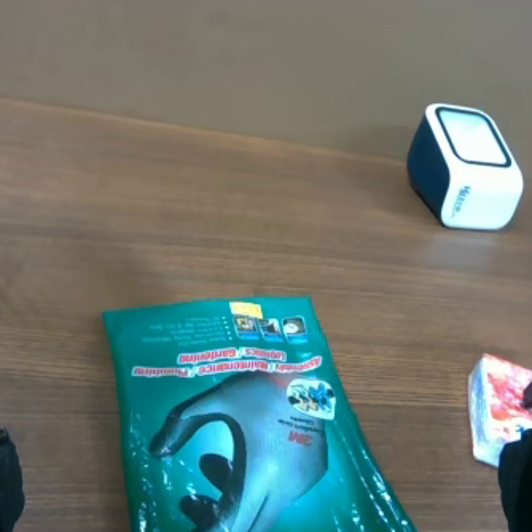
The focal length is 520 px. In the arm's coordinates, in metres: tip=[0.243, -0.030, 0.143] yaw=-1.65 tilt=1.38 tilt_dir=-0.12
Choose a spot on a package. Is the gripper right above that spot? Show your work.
Package: at (255, 481)
Spot straight below the gripper: below the picture
Gap right in the picture: about 0.024 m
Gap up in the picture: about 0.080 m
Picture right, in the arm's axes = (cos(yaw), sin(yaw)) = (cos(-1.65), sin(-1.65)) = (-0.079, -0.997)
Picture up, in the arm's axes = (-sin(yaw), cos(yaw)) = (0.997, -0.079)
Move = gap right * picture right + gap up * picture up = 0.024 * (-0.079, -0.997) + 0.080 * (0.997, -0.079) = (0.078, -0.030) m
Goal = tip + move = (0.243, -0.030) + (0.078, -0.030) = (0.321, -0.060) m
Distance to move = sqrt(0.078^2 + (-0.030)^2) = 0.084 m
Lined up (within 0.02 m)? 0.084 >= 0.02, so no
